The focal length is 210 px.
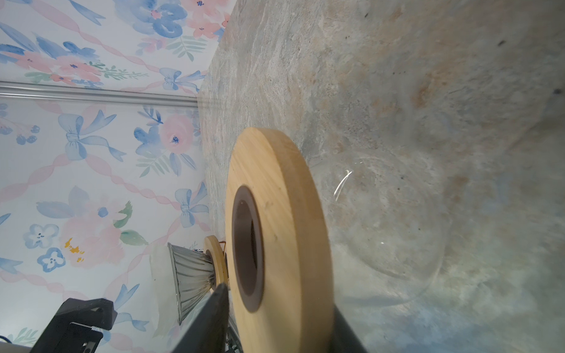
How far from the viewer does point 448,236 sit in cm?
14.6

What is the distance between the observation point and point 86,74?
0.572 meters

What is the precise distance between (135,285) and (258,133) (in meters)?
0.844

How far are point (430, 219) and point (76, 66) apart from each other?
83.5 cm

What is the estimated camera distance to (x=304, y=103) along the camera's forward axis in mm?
257

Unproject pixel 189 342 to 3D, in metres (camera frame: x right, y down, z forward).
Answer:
(-0.030, 0.050, 0.065)

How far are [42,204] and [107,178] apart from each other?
17.1cm

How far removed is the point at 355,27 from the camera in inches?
7.49

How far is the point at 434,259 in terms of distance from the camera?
15.4 centimetres

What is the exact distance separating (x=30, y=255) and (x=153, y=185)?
360 mm

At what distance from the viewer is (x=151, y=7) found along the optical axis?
402mm

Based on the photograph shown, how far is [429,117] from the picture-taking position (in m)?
0.149

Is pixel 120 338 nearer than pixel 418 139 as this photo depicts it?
No

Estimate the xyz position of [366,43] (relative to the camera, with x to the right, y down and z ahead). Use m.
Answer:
(0.071, -0.107, 0.183)

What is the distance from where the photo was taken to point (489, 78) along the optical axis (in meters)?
0.124

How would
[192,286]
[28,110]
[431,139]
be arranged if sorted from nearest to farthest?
[431,139] → [192,286] → [28,110]

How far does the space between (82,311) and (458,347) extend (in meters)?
0.379

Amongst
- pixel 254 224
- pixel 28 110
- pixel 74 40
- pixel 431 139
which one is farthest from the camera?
pixel 28 110

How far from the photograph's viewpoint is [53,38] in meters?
0.436

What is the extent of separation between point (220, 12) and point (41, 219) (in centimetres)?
74.4

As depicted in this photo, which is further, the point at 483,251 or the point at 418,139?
the point at 418,139

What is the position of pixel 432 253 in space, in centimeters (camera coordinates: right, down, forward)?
(10.6, 5.1, 15.5)

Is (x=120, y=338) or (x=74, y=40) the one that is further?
(x=120, y=338)
